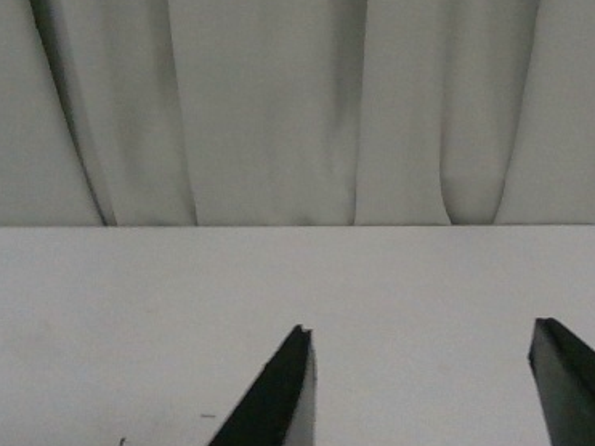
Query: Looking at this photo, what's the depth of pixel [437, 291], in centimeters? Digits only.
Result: 52.3
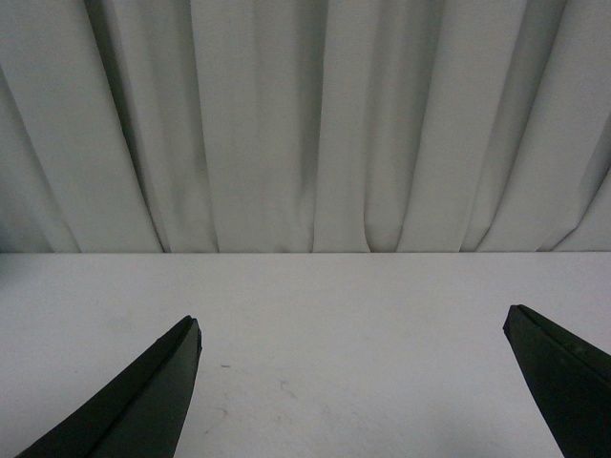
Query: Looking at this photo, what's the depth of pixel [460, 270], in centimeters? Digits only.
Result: 56.7
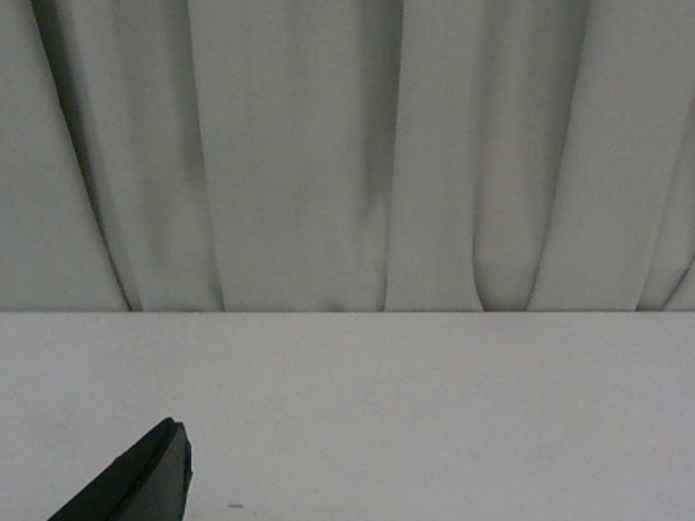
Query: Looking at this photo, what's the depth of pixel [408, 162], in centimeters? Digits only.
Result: 49.3
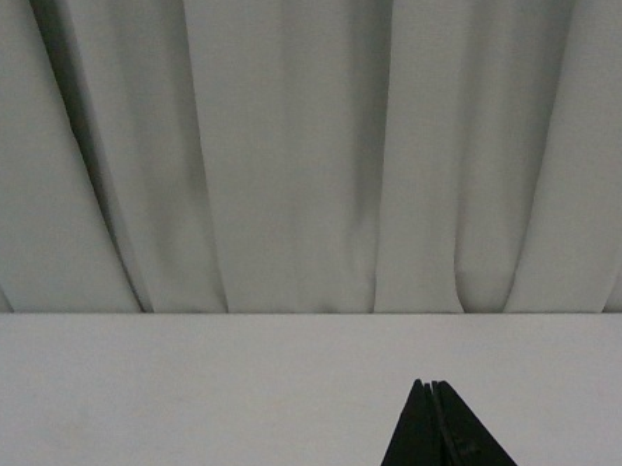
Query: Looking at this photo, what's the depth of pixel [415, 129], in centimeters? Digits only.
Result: 42.2
